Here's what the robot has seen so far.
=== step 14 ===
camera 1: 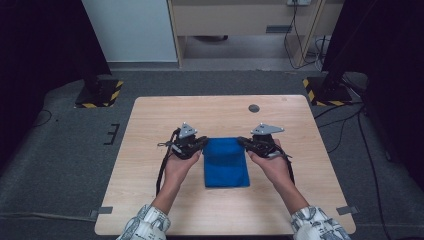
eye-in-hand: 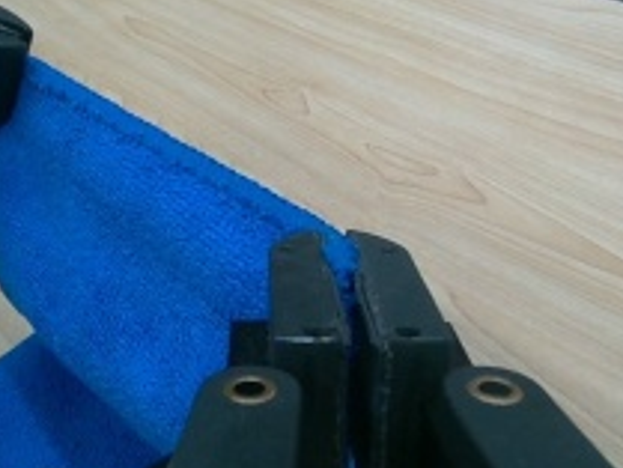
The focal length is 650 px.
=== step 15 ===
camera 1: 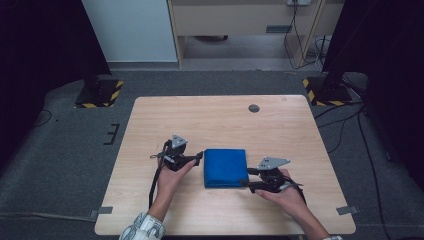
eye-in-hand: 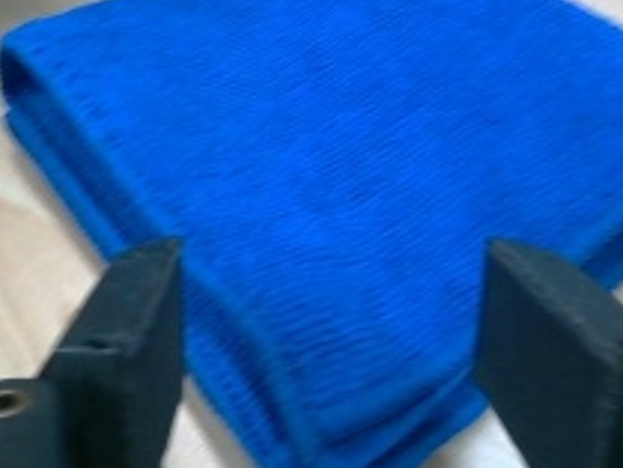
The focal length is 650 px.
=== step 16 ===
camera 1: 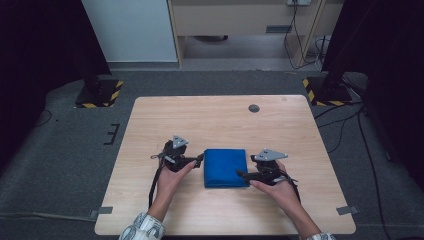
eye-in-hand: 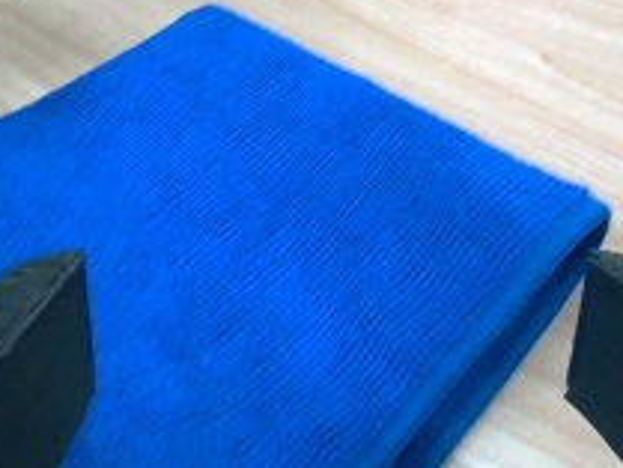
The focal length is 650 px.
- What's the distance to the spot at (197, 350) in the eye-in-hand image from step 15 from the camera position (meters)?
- 0.137 m
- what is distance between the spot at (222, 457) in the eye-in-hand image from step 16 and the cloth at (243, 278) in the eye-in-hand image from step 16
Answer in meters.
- 0.044 m
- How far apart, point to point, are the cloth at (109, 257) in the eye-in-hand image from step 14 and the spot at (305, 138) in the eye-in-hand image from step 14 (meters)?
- 0.177 m
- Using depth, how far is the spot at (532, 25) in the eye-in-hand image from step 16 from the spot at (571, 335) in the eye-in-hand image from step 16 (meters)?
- 0.133 m
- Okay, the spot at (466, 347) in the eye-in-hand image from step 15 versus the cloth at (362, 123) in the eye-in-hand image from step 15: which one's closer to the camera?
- The spot at (466, 347) in the eye-in-hand image from step 15
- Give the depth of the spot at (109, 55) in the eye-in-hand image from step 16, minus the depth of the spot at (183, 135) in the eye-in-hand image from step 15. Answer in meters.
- 0.093 m
